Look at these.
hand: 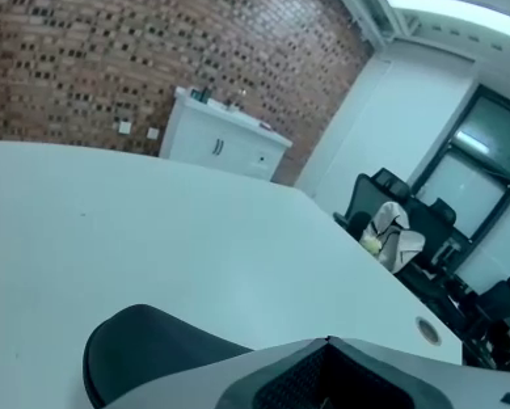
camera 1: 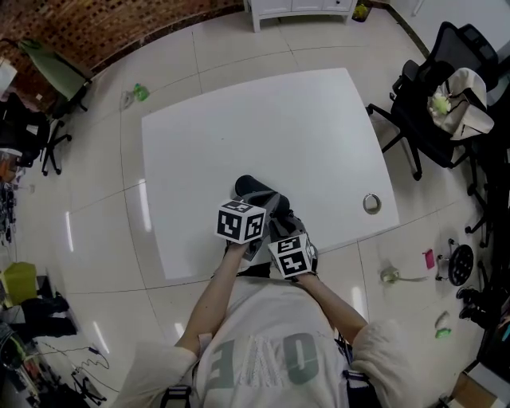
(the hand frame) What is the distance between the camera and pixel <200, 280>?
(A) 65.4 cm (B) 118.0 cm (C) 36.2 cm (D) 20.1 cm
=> (D) 20.1 cm
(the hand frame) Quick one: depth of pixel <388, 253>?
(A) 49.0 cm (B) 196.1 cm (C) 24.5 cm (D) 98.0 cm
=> (D) 98.0 cm
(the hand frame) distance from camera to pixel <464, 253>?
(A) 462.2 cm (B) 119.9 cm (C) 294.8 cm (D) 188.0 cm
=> (B) 119.9 cm
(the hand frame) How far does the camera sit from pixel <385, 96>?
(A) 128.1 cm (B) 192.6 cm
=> (B) 192.6 cm
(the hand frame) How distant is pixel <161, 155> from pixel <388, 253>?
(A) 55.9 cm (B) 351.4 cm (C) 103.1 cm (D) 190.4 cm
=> (D) 190.4 cm
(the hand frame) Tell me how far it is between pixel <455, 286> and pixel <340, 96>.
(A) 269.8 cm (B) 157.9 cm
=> (A) 269.8 cm
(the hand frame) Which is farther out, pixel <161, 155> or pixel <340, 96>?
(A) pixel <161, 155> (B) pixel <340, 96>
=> (B) pixel <340, 96>
